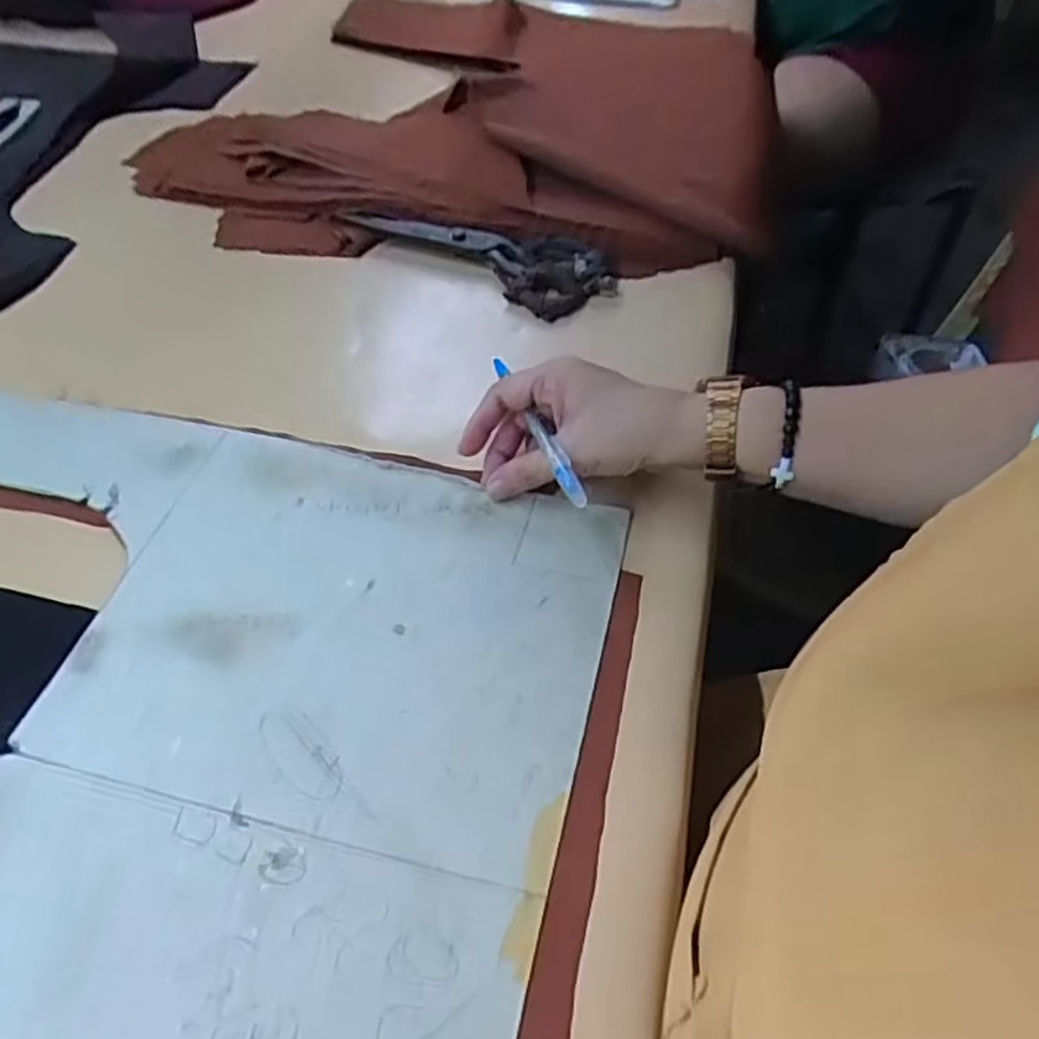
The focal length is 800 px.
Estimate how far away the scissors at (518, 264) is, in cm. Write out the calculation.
Opposite edges: (359, 213), (609, 295)
Real span across the line of sight: about 21.2 cm
Apparent span = sqrt((609 - 359)^2 + (295 - 213)^2) = 263 px
Distance from the camera = focal length * real span / apparent span = 800 * 21.2 / 263 = 64.5 cm
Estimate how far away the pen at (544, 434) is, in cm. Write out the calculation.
Opposite edges: (498, 357), (583, 508)
Real span across the line of sight: about 10.1 cm
Apparent span = sqrt((583 - 498)^2 + (508 - 357)^2) = 173 px
Distance from the camera = focal length * real span / apparent span = 800 * 10.1 / 173 = 46.7 cm
